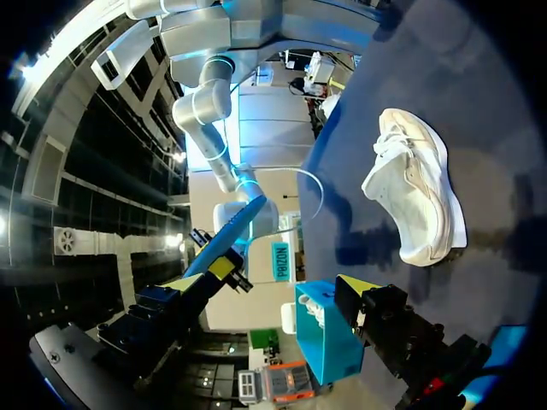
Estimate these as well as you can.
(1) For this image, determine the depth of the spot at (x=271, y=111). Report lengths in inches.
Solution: Somewhere near 99.0 in.
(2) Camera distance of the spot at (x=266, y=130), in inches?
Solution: Approximately 96.5 in.
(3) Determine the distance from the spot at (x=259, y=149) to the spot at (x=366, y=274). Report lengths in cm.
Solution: 221.4 cm
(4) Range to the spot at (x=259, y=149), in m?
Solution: Approximately 2.370 m.
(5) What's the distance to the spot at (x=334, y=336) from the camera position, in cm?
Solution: It's roughly 38.6 cm from the lens.
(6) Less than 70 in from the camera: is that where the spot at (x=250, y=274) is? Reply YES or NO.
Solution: NO
